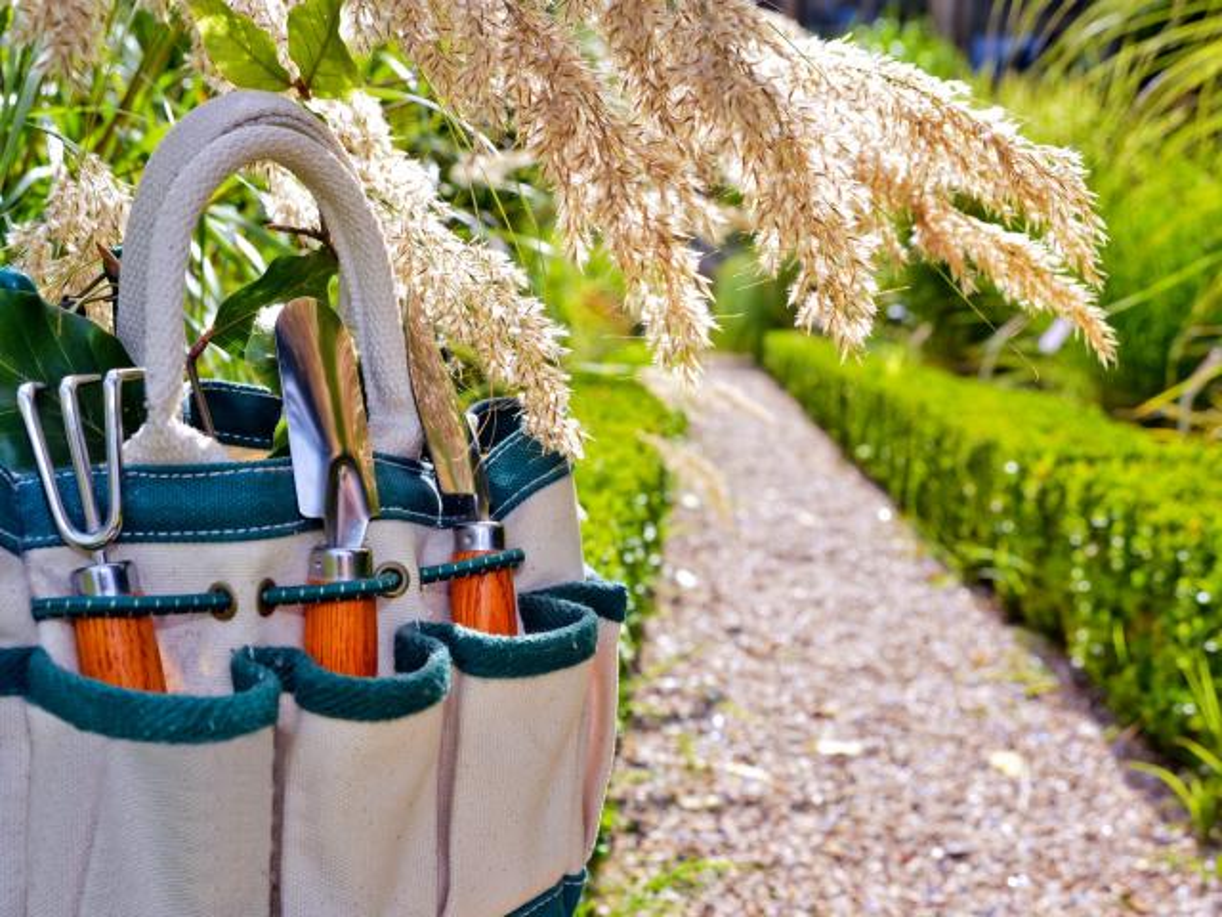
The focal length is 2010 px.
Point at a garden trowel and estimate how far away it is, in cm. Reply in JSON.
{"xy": [329, 476], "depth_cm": 113.2}
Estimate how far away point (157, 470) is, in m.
1.115
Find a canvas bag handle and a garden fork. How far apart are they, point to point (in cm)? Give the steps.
Canvas bag handle: pixel (170, 253), depth ≈ 111.5 cm
Garden fork: pixel (102, 575), depth ≈ 108.1 cm
Offset in the image plane ≈ 17.9 cm
Depth offset = 111.5 − 108.1 = 3.4 cm
Straight-line distance = √(offset in the image plane² + depth offset²) = √(17.9² + 3.4²) = 18.2 cm
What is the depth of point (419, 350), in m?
1.245
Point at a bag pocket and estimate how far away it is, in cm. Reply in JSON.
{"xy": [600, 692], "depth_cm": 136.5}
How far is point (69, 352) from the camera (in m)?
1.148
